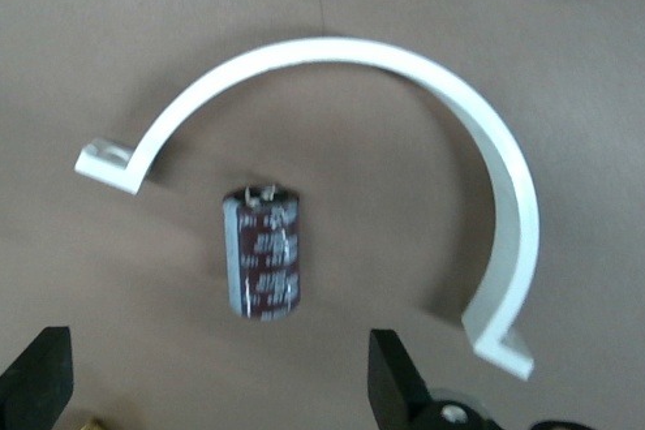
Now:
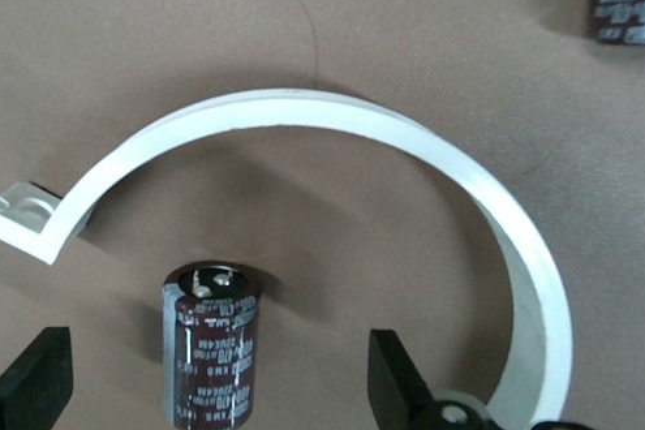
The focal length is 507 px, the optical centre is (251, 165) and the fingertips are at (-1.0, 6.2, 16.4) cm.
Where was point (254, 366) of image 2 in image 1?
[299, 260]
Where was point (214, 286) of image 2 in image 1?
[262, 199]
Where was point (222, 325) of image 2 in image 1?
[273, 223]
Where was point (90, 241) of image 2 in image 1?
[157, 183]
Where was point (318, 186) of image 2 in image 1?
[334, 114]
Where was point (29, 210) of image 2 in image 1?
[111, 157]
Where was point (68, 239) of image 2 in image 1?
[147, 173]
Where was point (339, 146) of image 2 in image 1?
[349, 78]
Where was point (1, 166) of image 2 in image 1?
[80, 129]
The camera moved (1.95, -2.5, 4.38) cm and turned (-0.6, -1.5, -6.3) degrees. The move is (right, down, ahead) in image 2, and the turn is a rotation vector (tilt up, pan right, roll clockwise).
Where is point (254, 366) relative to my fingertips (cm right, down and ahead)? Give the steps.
In image 1: (299, 260)
Lens distortion: small
With the camera's turn undone = (299, 260) rotated by (0.6, 1.5, 6.3) degrees = (302, 260)
Shift in y = 260 - 366 = -106 px
Pixels from centre = 260 - 165 = 95 px
Depth = (focal length · move down - pixels from centre · move ahead) / shift = (507 · (-2.5) - 95 · 4.38) / (-106) = (-1267.5 - 416.1) / (-106) = -1683.6 / (-106) = 15.9 cm
Right of the camera = (x - centre x) · depth / focal length = (254 - 251) · 15.9 / 507 = 0.1 cm
Down from the camera = (y - centre y) · depth / focal length = (366 - 165) · 15.9 / 507 = 6.3 cm
Offset = (right, down, depth) - fingertips = (0.1, 6.3, 15.9) - (-1.0, 6.2, 16.4) = (1.1, 0.1, -0.5) cm
Is that point where the fingertips would close? yes
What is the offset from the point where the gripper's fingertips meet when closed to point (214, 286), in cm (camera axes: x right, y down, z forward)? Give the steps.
In image 1: (262, 199)
Lens distortion: small
With the camera's turn undone = (262, 199) rotated by (0.6, 1.5, 6.3) degrees = (272, 195)
Shift in y = 195 - 286 = -91 px
Pixels from centre = 195 - 165 = 30 px
Depth = (focal length · move down - pixels from centre · move ahead) / shift = (507 · (-2.5) - 30 · 4.38) / (-91) = (-1267.5 - 131.4) / (-91) = -1398.9 / (-91) = 15.4 cm
Right of the camera = (x - centre x) · depth / focal length = (214 - 251) · 15.4 / 507 = -1.1 cm
Down from the camera = (y - centre y) · depth / focal length = (286 - 165) · 15.4 / 507 = 3.7 cm
Offset = (right, down, depth) - fingertips = (-1.1, 3.7, 15.4) - (-1.0, 6.2, 16.4) = (-0.1, -2.5, -1.0) cm
Is that point where the fingertips would close? no
